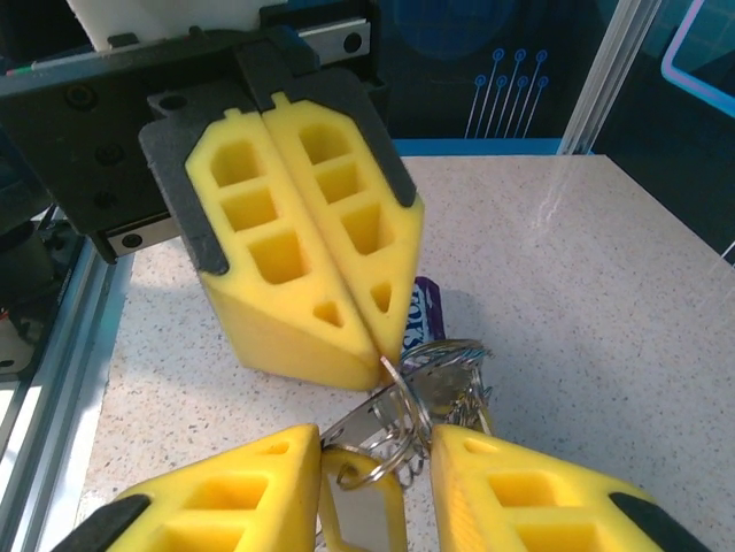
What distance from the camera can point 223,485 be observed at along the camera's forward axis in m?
0.072

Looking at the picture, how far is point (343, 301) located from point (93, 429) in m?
0.329

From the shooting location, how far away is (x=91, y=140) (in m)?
0.106

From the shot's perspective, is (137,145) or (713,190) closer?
(137,145)

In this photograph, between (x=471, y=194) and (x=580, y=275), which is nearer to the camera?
(x=580, y=275)

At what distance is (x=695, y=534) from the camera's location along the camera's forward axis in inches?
12.50

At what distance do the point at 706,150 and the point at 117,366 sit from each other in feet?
2.394

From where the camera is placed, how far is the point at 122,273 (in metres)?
0.450

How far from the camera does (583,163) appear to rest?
725 millimetres

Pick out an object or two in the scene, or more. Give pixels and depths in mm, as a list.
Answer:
- yellow-tagged key (358,503): 100 mm

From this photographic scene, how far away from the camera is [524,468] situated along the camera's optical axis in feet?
0.234

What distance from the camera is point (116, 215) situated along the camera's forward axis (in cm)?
12.4

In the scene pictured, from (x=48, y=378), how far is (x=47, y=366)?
13 mm

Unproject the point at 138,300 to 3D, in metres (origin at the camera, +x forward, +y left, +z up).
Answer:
(0.419, 0.216, -0.019)

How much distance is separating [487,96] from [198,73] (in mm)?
699

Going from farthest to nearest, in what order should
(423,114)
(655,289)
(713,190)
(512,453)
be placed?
(423,114)
(713,190)
(655,289)
(512,453)

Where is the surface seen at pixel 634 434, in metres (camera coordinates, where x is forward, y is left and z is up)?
(0.371, -0.221, -0.128)

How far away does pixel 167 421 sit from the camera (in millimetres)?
337
